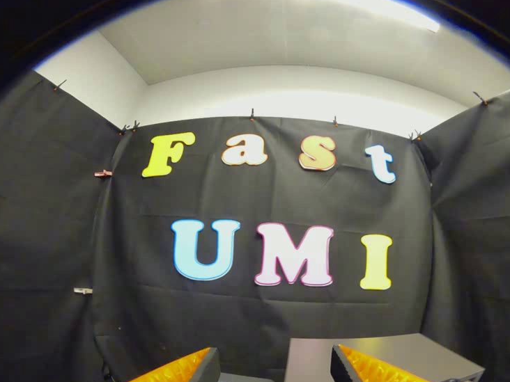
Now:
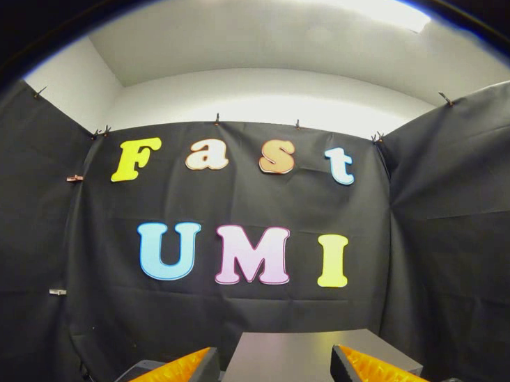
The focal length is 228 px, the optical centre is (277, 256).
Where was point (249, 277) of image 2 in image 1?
[290, 279]
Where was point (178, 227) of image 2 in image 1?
[215, 225]
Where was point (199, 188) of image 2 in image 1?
[237, 185]
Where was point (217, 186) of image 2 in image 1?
[256, 182]
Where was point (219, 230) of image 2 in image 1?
[260, 228]
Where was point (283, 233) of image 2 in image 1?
[327, 232]
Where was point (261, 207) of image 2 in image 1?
[303, 204]
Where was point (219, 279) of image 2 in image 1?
[258, 280]
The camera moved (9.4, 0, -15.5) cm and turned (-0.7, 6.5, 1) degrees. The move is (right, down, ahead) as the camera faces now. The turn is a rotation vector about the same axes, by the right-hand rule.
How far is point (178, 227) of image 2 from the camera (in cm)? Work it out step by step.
In image 1: (215, 225)
Lens distortion: too large to triangulate
Depth by eye ≈ 98.6 cm
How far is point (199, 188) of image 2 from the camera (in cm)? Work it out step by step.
In image 1: (237, 185)
Lens distortion: too large to triangulate
Depth by eye ≈ 103.0 cm
